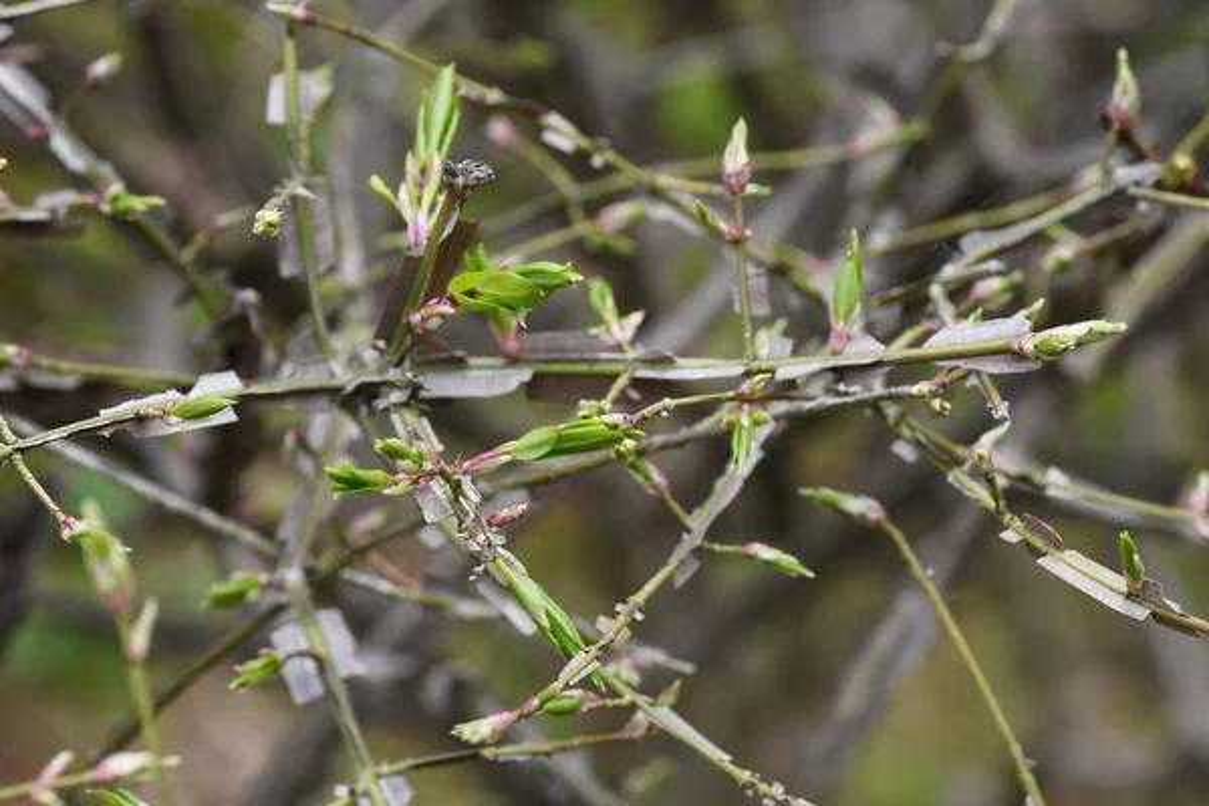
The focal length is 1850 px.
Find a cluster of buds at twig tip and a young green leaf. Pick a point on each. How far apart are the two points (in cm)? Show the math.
Cluster of buds at twig tip: at (432, 166), depth ≈ 25.8 cm
Young green leaf: at (849, 285), depth ≈ 27.5 cm
Difference across the image ≈ 6.2 cm
Depth difference = 27.5 - 25.8 = 1.7 cm
Total distance = √(difference across the image² + depth difference²) = √(6.2² + 1.7²) = 6.4 cm
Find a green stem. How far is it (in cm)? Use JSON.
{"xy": [299, 200], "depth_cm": 29.6}
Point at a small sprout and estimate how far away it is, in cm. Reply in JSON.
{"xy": [569, 440], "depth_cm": 24.4}
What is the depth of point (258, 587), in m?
0.297
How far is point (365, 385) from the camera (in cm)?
27.8
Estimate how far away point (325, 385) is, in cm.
28.4
